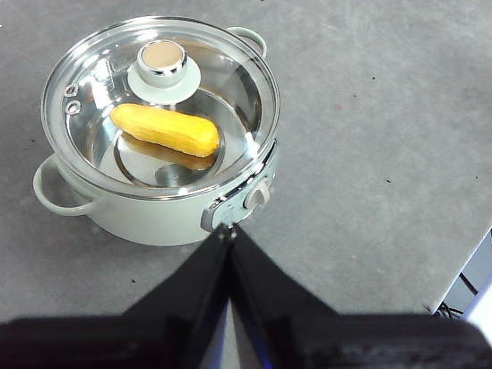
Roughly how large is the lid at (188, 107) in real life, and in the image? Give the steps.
Real size ~ 23.9 cm
Edge pixels: (41, 107), (278, 107)
Apparent size = 278 - 41 = 237 px
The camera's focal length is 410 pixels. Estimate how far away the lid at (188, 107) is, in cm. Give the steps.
Distance from the camera = focal length * real size / apparent size = 410 * 23.9 / 237 = 41.3 cm
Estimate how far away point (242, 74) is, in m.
0.476
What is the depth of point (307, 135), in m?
0.572
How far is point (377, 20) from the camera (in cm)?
71.0
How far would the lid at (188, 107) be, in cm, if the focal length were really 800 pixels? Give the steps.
Distance from the camera = focal length * real size / apparent size = 800 * 23.9 / 237 = 80.7 cm
